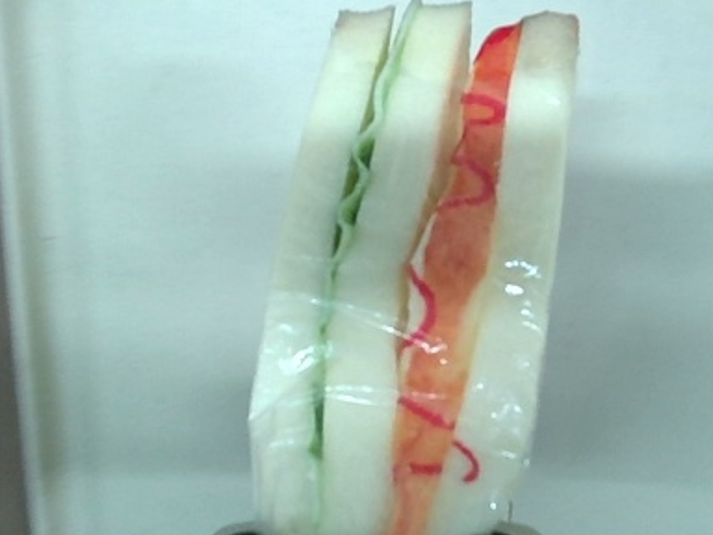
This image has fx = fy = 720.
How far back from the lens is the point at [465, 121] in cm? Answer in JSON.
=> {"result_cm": 12.1}
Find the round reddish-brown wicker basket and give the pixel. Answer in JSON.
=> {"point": null}
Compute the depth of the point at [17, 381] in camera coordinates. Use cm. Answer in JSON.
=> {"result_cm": 27.0}
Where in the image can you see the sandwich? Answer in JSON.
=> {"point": [414, 342]}
